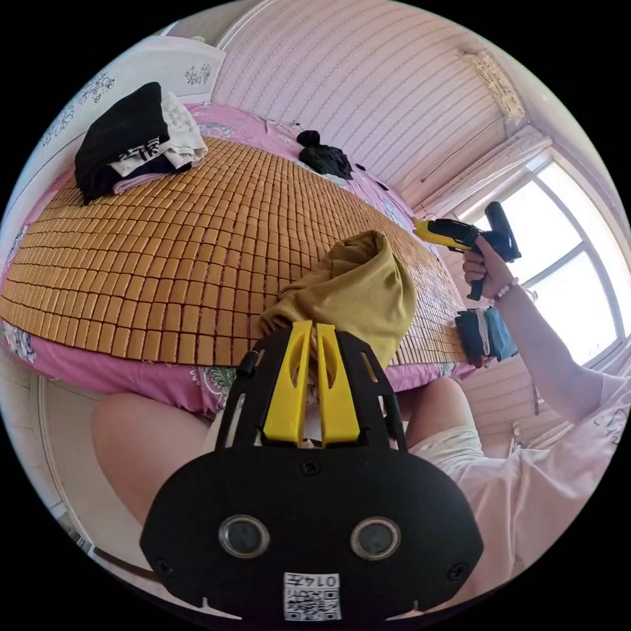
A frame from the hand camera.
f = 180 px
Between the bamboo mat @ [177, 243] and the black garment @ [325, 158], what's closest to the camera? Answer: The bamboo mat.
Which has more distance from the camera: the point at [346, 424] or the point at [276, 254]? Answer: The point at [276, 254].
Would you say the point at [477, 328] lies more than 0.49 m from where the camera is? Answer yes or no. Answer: Yes.
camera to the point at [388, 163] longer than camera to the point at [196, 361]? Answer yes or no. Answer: Yes.
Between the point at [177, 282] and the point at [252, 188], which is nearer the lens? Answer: The point at [177, 282].
